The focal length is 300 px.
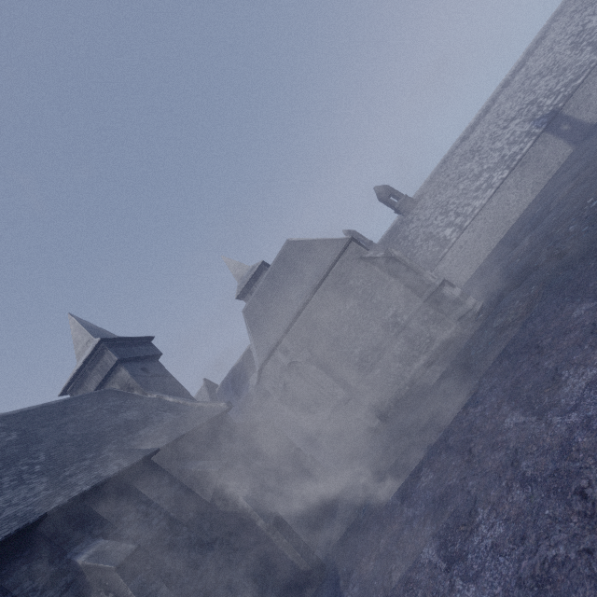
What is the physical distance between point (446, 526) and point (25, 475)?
11.6 m

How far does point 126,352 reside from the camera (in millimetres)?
18312

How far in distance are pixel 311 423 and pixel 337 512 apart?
17.1ft

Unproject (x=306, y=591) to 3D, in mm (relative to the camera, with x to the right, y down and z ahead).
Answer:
(256, 9490, 9656)

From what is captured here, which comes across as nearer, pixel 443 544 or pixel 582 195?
pixel 443 544

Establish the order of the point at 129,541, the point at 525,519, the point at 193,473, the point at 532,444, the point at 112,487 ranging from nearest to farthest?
the point at 525,519 → the point at 532,444 → the point at 129,541 → the point at 112,487 → the point at 193,473

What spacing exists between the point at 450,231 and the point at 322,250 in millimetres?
14848

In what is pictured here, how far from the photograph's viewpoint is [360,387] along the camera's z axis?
17219 millimetres

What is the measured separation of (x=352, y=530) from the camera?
405 inches

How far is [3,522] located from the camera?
6832 millimetres

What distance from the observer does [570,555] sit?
3.77 metres

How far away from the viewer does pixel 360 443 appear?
17.3 metres

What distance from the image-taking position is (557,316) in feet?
26.7

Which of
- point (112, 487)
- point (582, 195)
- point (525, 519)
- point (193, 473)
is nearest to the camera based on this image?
point (525, 519)

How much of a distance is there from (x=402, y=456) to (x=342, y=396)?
5815 mm

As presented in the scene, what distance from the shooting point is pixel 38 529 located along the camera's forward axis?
283 inches

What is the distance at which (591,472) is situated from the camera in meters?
4.27

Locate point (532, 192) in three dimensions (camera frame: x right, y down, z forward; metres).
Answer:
(19.33, -8.76, 24.69)

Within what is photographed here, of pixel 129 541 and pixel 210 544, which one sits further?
pixel 210 544

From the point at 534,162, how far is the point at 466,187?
5009 millimetres

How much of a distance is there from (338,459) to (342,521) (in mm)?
5274

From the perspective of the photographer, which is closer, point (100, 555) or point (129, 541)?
point (100, 555)

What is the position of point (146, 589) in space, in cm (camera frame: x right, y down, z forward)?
(-340, 651, 669)
